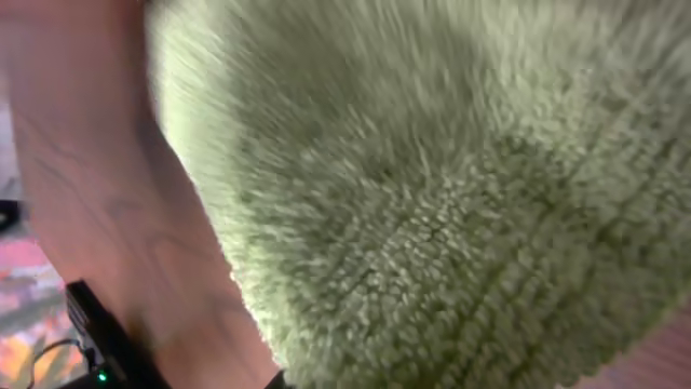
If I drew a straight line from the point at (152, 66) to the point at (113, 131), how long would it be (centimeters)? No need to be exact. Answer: About 11 centimeters.
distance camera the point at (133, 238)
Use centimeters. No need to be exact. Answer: The camera is 36 centimeters from the point at (133, 238).
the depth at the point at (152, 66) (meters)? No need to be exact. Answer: That's 0.28 meters.
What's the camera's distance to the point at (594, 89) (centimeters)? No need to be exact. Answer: Approximately 9 centimeters.
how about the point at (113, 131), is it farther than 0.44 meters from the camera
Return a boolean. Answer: false
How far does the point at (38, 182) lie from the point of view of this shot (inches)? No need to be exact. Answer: Depth: 24 inches.
